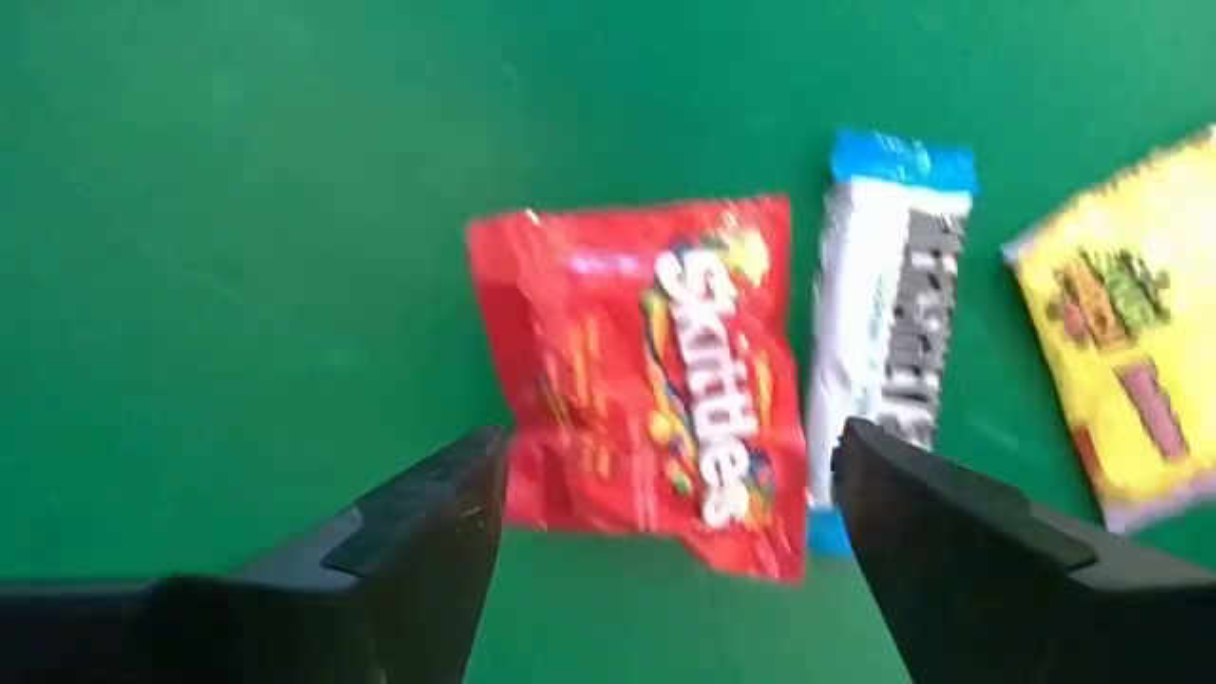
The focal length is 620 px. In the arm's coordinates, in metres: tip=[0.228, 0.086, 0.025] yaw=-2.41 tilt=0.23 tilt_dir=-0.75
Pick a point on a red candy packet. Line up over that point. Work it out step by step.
Red candy packet: at (637, 380)
Going straight down, the gripper lands at: (670, 419)
Offset right in the picture ≈ -0.006 m
Offset up in the picture ≈ 0.008 m
Picture right, in the arm's axes = (cos(yaw), sin(yaw)) = (cos(-2.41), sin(-2.41)) = (-0.744, -0.668)
Picture up, in the arm's axes = (-sin(yaw), cos(yaw)) = (0.668, -0.744)
Move = offset right * picture right + offset up * picture up = -0.006 * (-0.744, -0.668) + 0.008 * (0.668, -0.744) = (0.010, -0.002) m
Goal = tip + move = (0.228, 0.086) + (0.010, -0.002) = (0.238, 0.084) m
Length of the move = sqrt(0.010^2 + (-0.002)^2) = 0.010 m
Lined up before the move (within 0.02 m)? 0.010 < 0.02, so yes
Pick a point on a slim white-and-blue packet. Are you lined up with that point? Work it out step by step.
Slim white-and-blue packet: at (893, 314)
Going straight down, the gripper lands at: (670, 419)
Offset right in the picture ≈ 0.048 m
Offset up in the picture ≈ 0.021 m
Picture right, in the arm's axes = (cos(yaw), sin(yaw)) = (cos(-2.41), sin(-2.41)) = (-0.744, -0.668)
Picture up, in the arm's axes = (-sin(yaw), cos(yaw)) = (0.668, -0.744)
Move = offset right * picture right + offset up * picture up = 0.048 * (-0.744, -0.668) + 0.021 * (0.668, -0.744) = (-0.022, -0.048) m
Goal = tip + move = (0.228, 0.086) + (-0.022, -0.048) = (0.206, 0.038) m
Length of the move = sqrt((-0.022)^2 + (-0.048)^2) = 0.053 m
Lined up (within 0.02 m)? 0.053 >= 0.02, so no
